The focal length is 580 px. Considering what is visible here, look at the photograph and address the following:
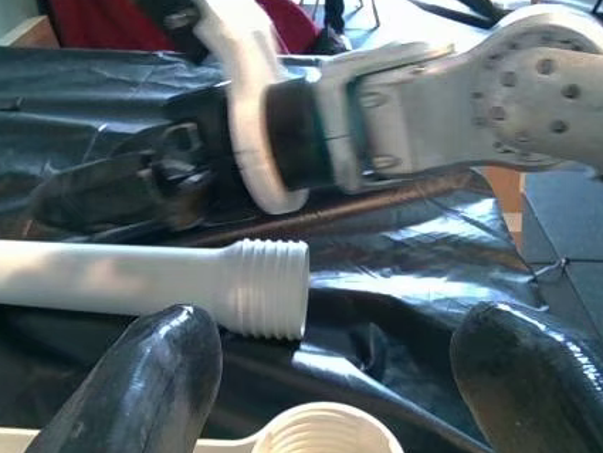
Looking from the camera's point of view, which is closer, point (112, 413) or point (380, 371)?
point (112, 413)

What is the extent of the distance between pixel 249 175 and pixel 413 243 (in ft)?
0.457

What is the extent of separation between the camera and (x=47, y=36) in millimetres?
1106

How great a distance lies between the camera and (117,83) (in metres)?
0.515

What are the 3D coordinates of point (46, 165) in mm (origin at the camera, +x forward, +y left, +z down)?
(394, 174, -42)

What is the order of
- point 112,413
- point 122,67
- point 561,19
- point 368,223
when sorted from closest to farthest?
point 112,413, point 561,19, point 368,223, point 122,67

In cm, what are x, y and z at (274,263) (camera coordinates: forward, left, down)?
(25.7, 1.2, 1.6)

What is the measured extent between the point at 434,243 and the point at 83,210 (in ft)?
0.639

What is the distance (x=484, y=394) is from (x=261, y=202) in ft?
0.528

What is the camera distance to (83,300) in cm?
26.5

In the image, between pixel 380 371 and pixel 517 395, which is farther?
pixel 380 371

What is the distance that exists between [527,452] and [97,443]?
5.6 cm

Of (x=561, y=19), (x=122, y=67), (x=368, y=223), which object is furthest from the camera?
(x=122, y=67)

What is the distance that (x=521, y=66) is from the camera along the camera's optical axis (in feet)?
0.662

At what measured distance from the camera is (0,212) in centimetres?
34.9

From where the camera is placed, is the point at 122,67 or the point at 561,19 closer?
the point at 561,19

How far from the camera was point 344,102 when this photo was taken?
0.751 feet

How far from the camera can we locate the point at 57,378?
9.71 inches

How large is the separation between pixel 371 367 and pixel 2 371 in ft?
0.539

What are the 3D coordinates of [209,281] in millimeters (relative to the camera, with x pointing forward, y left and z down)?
(256, 41, 25)

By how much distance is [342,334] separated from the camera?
277mm

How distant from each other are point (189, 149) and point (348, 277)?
11.7 centimetres

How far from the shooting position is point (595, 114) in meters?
0.198
